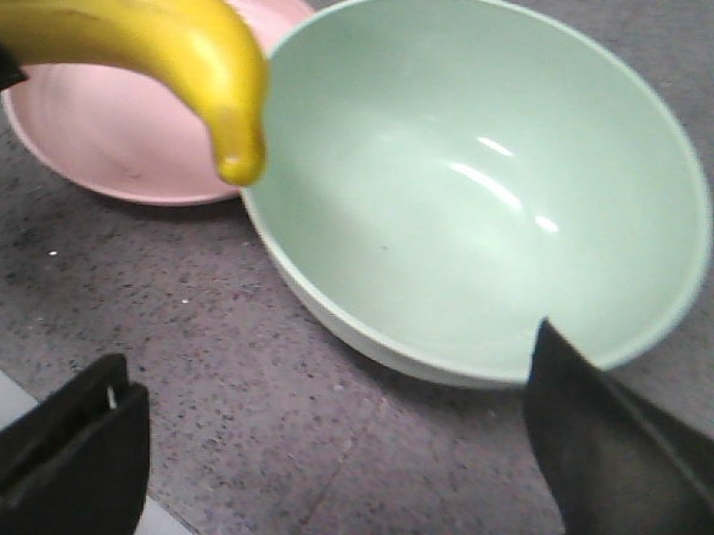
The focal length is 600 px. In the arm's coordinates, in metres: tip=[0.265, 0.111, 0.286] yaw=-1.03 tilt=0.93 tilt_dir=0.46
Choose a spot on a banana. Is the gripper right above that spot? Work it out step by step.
Banana: pixel (121, 9)
Going straight down, the gripper lands at: (297, 519)
Error right in the image ≈ -0.068 m
Error up in the image ≈ 0.136 m
Image right, in the arm's axes = (cos(yaw), sin(yaw)) = (cos(-1.03), sin(-1.03)) = (0.515, -0.857)
Image up, in the arm's axes = (-sin(yaw), cos(yaw)) = (0.857, 0.515)
Move = error right × image right + error up × image up = -0.068 × (0.515, -0.857) + 0.136 × (0.857, 0.515) = (0.082, 0.128) m
Target = tip + move = (0.265, 0.111) + (0.082, 0.128) = (0.347, 0.239) m
Distance to move = √(0.082² + 0.128²) = 0.152 m
Lined up (within 0.02 m)? 0.152 ≥ 0.02, so no
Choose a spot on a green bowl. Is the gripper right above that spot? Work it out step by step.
Green bowl: pixel (477, 176)
Going straight down, the gripper lands at: (297, 519)
Error right in the image ≈ 0.101 m
Error up in the image ≈ 0.174 m
Image right, in the arm's axes = (cos(yaw), sin(yaw)) = (cos(-1.03), sin(-1.03)) = (0.515, -0.857)
Image up, in the arm's axes = (-sin(yaw), cos(yaw)) = (0.857, 0.515)
Move = error right × image right + error up × image up = 0.101 × (0.515, -0.857) + 0.174 × (0.857, 0.515) = (0.201, 0.003) m
Target = tip + move = (0.265, 0.111) + (0.201, 0.003) = (0.466, 0.114) m
Distance to move = √(0.201² + 0.003²) = 0.201 m
Lined up (within 0.02 m)? 0.201 ≥ 0.02, so no
